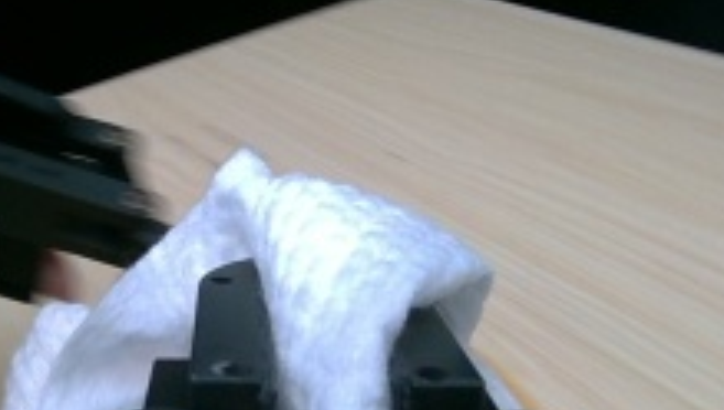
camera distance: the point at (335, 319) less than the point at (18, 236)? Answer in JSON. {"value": true}
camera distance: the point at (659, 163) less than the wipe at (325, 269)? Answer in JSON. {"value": false}
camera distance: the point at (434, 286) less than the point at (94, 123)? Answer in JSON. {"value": true}
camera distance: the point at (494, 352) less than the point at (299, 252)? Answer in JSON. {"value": false}
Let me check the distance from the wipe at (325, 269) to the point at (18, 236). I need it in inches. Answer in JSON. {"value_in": 4.2}
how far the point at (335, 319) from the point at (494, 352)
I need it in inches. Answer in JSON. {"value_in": 8.6}
